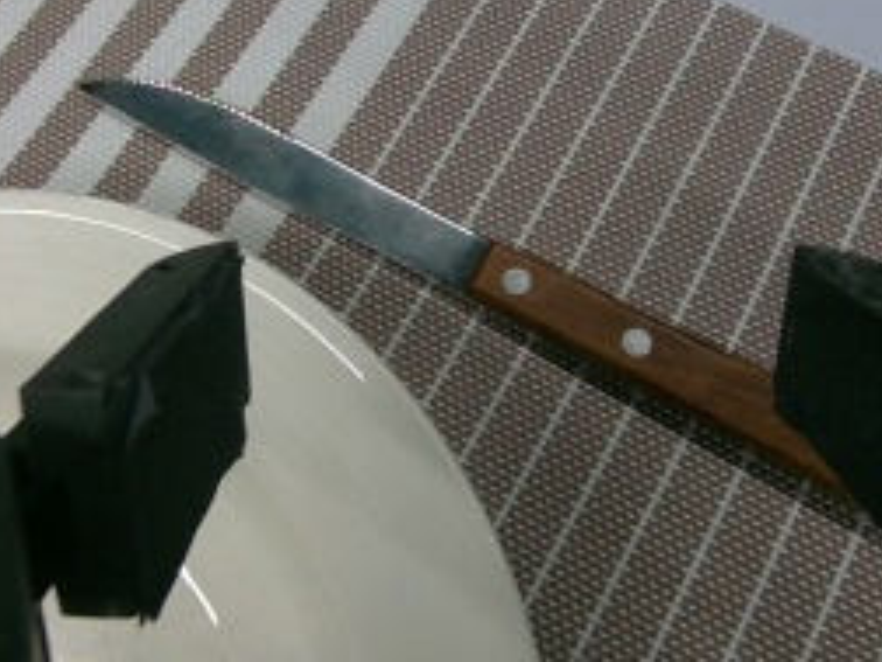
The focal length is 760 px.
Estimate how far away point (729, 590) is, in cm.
15.1
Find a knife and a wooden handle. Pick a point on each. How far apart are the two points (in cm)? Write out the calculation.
Knife: pixel (701, 380), depth ≈ 15.2 cm
Wooden handle: pixel (533, 292), depth ≈ 15.9 cm
Gap in the image plane ≈ 3.7 cm
Depth gap = 15.9 − 15.2 = 0.7 cm
Straight-line distance = √(gap in the image plane² + depth gap²) = √(3.7² + 0.7²) = 3.8 cm
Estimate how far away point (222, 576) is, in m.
0.143
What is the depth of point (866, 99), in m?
0.180
